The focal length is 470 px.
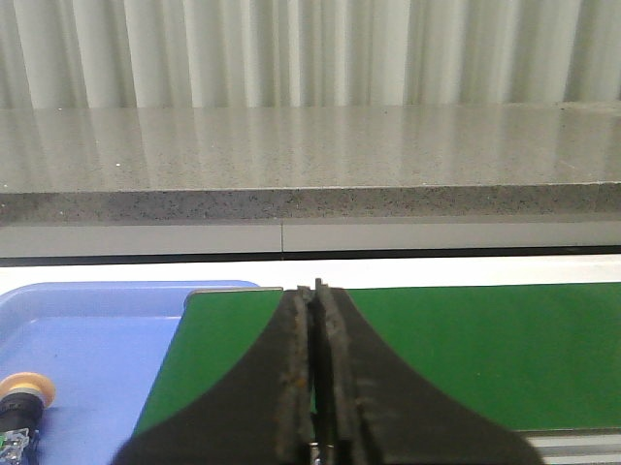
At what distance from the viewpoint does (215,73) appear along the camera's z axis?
1.046 metres

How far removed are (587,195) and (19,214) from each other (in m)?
0.663

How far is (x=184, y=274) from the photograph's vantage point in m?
0.556

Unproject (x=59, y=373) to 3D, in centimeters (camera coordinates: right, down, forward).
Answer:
(-20.9, 13.5, 39.9)

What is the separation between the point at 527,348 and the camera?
0.320m

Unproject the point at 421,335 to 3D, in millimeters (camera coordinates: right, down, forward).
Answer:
(77, 87, 334)

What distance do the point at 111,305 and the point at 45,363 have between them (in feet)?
0.251

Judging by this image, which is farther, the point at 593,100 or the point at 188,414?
the point at 593,100

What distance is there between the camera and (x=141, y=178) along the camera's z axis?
1.944 feet

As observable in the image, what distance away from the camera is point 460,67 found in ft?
3.508

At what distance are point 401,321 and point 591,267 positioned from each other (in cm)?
32.4

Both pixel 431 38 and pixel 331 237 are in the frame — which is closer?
pixel 331 237

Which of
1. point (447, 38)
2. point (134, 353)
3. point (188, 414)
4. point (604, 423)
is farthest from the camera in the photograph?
point (447, 38)

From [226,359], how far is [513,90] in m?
1.003

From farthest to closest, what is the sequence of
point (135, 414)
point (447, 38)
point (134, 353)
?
point (447, 38) > point (134, 353) > point (135, 414)

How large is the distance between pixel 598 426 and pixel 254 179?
16.71 inches

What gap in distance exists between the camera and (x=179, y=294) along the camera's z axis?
46.7 cm

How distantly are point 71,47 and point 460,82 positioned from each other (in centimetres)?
86.3

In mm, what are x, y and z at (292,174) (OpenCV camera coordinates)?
(-24, -46, 598)

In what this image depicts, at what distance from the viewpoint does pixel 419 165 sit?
63.1cm

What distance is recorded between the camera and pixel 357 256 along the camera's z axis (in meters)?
0.596

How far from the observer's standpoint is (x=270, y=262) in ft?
1.902

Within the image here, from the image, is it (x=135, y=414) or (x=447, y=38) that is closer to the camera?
(x=135, y=414)
